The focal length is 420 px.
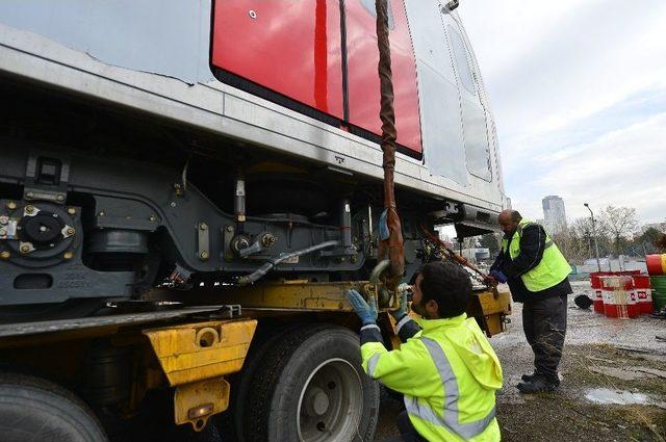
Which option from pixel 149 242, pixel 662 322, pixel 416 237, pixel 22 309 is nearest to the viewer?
pixel 22 309

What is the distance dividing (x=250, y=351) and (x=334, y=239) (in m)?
1.10

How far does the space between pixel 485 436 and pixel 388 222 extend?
52.8 inches

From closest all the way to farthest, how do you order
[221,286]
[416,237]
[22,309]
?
[22,309], [221,286], [416,237]

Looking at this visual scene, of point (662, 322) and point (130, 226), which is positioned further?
point (662, 322)

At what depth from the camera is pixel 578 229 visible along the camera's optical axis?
5684 cm

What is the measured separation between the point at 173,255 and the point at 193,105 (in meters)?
0.92

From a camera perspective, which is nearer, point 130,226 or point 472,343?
point 472,343

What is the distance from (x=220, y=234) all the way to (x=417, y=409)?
5.05 ft

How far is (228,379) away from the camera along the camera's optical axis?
2.63 metres

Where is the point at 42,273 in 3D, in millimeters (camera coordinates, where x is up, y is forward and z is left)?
(-236, 1899, 1321)

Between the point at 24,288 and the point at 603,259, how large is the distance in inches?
1965

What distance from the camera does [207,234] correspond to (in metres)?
2.56

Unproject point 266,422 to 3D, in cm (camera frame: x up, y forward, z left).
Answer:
(-111, 230, 36)

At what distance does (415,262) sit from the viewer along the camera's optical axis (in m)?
4.61

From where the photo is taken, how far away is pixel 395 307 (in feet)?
9.32

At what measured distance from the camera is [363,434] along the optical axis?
2.77 m

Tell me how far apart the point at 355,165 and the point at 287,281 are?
950mm

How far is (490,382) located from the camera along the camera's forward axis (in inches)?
71.2

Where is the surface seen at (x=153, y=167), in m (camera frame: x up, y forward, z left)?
(0.30, 2.32, 1.00)

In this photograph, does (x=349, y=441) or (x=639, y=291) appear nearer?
(x=349, y=441)

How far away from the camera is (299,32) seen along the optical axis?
266 centimetres

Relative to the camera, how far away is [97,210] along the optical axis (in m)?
2.08
